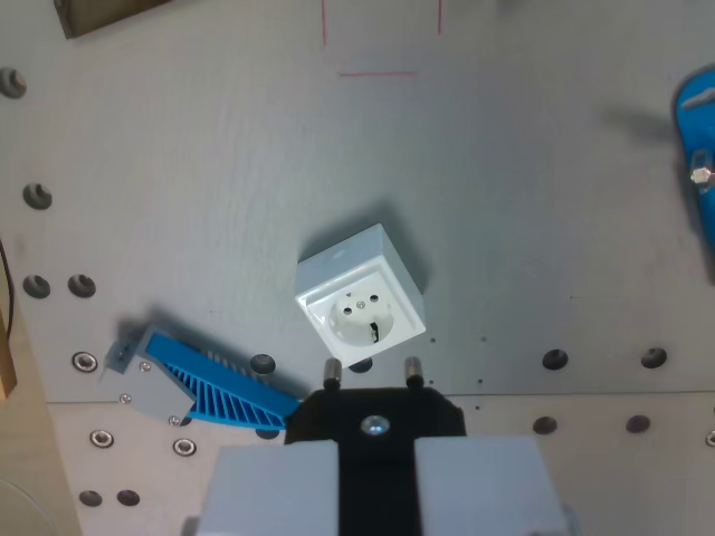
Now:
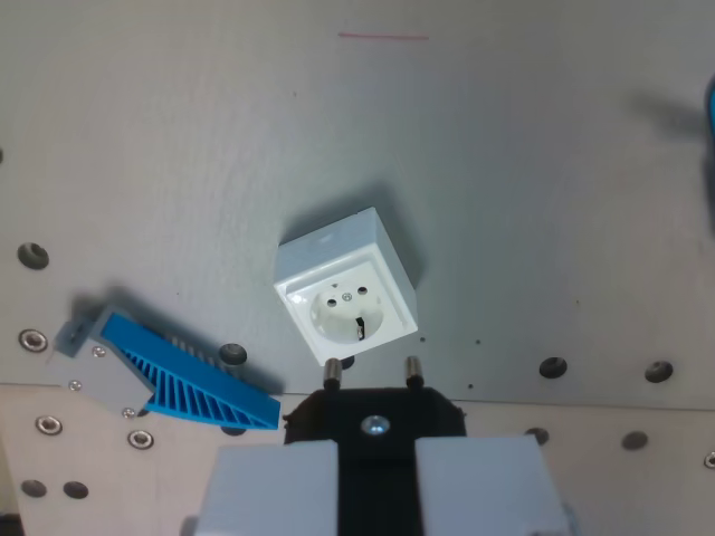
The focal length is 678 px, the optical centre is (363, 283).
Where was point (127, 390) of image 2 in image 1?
[172, 399]
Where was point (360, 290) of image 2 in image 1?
[372, 298]
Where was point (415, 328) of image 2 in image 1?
[423, 330]
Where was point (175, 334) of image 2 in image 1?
[211, 348]
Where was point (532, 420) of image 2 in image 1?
[540, 409]
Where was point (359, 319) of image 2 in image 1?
[373, 324]
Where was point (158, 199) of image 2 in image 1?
[189, 228]
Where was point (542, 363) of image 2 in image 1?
[544, 356]
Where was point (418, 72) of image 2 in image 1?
[410, 102]
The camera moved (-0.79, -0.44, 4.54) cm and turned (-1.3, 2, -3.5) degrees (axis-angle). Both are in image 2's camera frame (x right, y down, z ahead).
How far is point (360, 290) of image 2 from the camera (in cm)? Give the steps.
Match in image 1: (372, 298)
Lens distortion: small
Corrected for the turn = (372, 298) rotated by (1.3, -2, 3.5) degrees = (348, 282)
Disparity in x = 348 - 360 = -12 px
Pixels from centre = 348 - 363 = -15 px
Depth = (focal length × move right - pixels from centre × move ahead) / disparity = (678 × (-0.79) - (-15) × 4.54) / (-12) = (-535.62 - (-68.1)) / (-12) = -467.52 / (-12) = 39.0 cm
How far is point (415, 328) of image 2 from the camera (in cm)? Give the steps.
Match in image 1: (423, 330)
Lens distortion: small
Corrected for the turn = (423, 330) rotated by (1.3, -2, 3.5) degrees = (397, 317)
Disparity in x = 397 - 415 = -18 px
Pixels from centre = 397 - 363 = 34 px
Depth = (focal length × move right - pixels from centre × move ahead) / disparity = (678 × (-0.79) - 34 × 4.54) / (-18) = (-535.62 - 154.36) / (-18) = -689.98 / (-18) = 38.3 cm
